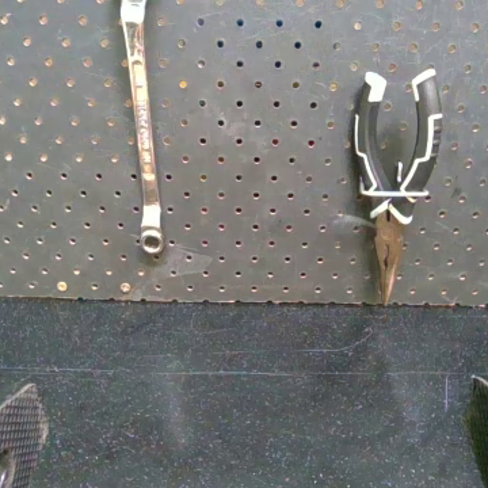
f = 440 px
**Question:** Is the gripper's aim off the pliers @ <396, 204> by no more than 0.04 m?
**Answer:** Nope

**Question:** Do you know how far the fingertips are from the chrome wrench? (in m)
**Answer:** roughly 0.261 m

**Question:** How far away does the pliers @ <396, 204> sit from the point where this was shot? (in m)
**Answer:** It's about 0.297 m away.

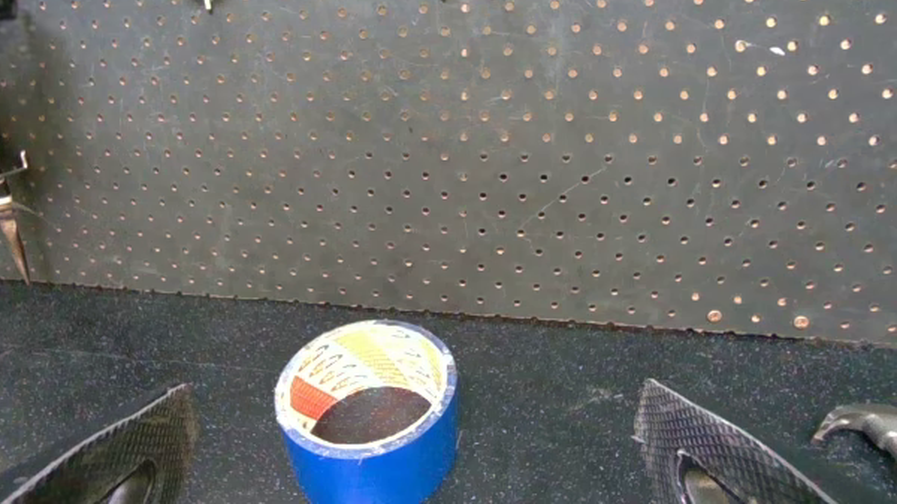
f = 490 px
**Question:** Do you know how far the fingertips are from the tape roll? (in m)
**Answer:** roughly 0.216 m

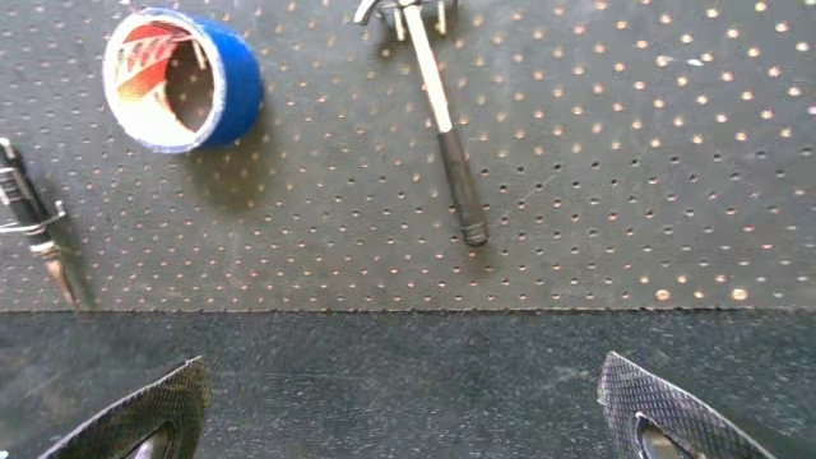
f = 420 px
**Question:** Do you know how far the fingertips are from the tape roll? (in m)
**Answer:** roughly 0.319 m

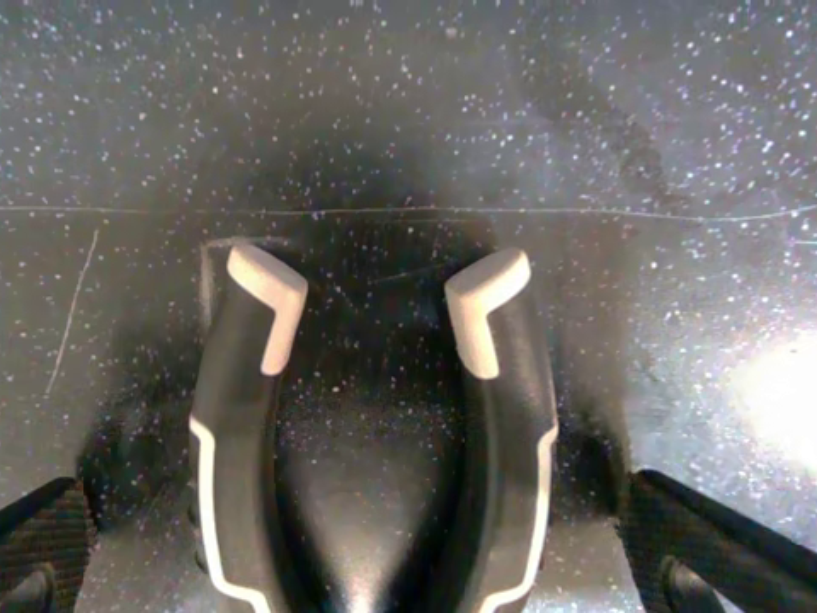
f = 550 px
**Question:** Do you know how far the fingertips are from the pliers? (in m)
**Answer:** roughly 0.025 m

